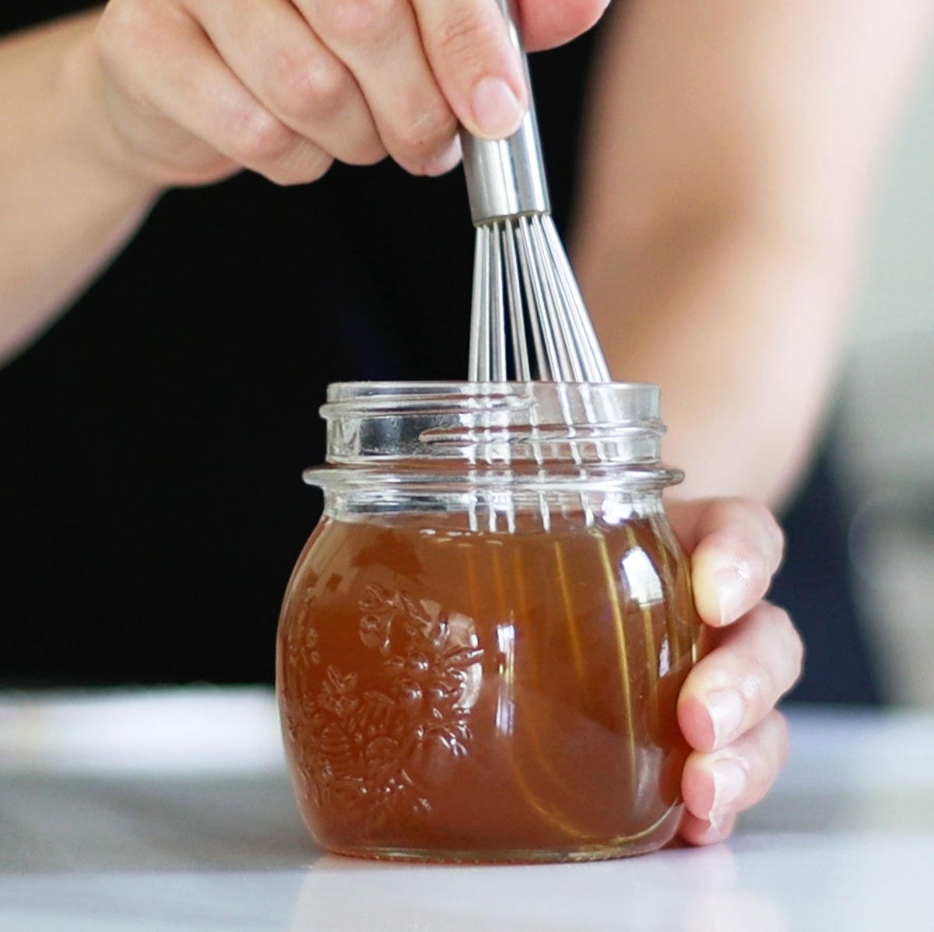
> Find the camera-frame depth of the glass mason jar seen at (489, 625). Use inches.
15.1
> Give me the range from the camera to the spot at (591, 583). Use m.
0.388
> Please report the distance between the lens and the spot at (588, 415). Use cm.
39.7
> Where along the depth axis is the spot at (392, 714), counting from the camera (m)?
0.387
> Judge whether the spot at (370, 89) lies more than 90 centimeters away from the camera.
Nope.
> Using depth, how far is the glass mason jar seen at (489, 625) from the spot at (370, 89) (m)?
0.103
